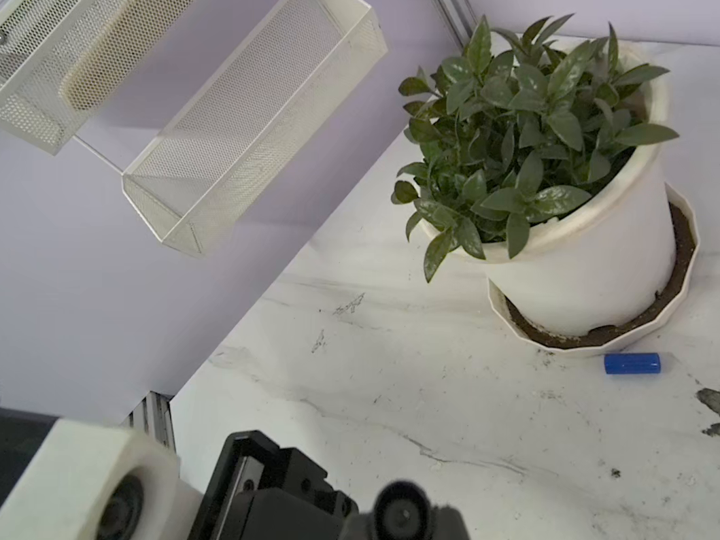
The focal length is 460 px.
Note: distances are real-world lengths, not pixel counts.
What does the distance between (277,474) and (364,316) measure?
13.21 inches

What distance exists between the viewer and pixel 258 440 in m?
0.189

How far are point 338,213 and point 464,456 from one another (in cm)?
40.2

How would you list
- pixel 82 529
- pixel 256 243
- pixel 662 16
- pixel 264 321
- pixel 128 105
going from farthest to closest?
pixel 256 243 → pixel 264 321 → pixel 128 105 → pixel 662 16 → pixel 82 529

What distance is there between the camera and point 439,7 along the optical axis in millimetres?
682

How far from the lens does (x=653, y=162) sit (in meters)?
0.227

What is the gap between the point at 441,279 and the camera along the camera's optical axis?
47.5cm

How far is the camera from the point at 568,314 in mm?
318

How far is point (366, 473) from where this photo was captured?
0.412 m

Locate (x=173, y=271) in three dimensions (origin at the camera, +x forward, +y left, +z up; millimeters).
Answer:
(680, 263, -2)

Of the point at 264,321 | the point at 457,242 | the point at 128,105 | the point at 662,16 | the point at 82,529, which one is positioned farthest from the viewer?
the point at 264,321

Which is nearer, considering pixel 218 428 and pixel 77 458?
pixel 77 458

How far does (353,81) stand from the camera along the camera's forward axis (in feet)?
1.754

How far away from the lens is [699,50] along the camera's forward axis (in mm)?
408

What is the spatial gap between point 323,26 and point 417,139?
1.311 ft

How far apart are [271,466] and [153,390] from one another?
0.631m

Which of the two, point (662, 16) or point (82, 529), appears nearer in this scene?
point (82, 529)

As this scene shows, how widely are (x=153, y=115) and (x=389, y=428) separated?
450mm

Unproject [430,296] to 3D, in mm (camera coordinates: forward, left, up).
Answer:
(474, -75, -26)

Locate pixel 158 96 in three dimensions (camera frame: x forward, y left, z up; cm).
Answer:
(57.8, 24.1, 19.6)

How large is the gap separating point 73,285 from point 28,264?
0.171ft

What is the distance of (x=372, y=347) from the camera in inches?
19.22

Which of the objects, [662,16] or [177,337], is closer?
[662,16]
